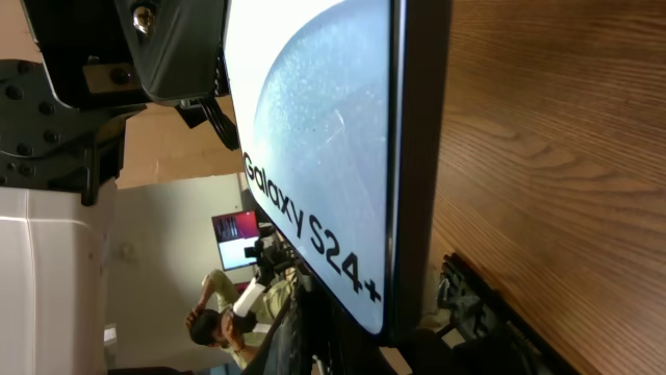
The spot at pixel (136, 196) is at a depth of 3613mm.
The camera sees the spot at pixel (333, 265) at a depth of 63mm.
Between the spot at pixel (195, 83) and the spot at pixel (548, 342), the object deeper in the scene is the spot at pixel (548, 342).
The z-distance from the camera to the spot at pixel (607, 121) is 271mm.
